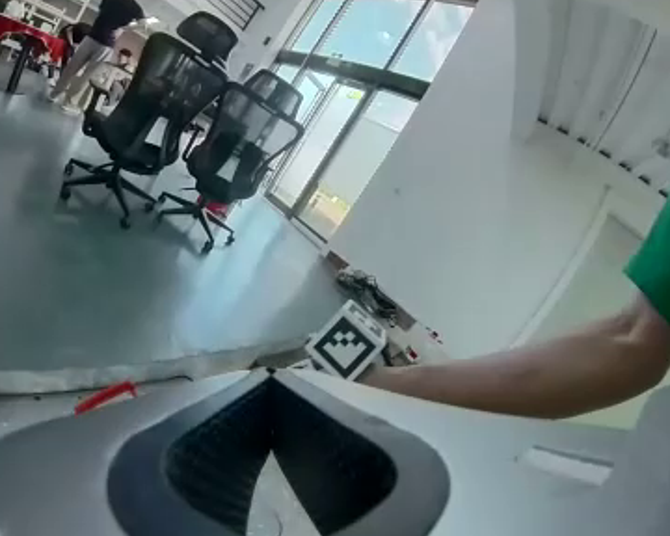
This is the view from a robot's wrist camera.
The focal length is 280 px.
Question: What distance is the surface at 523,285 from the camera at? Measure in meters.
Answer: ~2.675 m.

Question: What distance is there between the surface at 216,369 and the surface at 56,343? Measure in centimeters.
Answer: ~66.6 cm.

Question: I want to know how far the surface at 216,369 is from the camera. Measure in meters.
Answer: ~1.127 m.

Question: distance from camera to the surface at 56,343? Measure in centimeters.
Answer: ~56.1 cm.

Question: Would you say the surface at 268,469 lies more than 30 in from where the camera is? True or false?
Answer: True.

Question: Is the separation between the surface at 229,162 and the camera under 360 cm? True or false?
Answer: True.

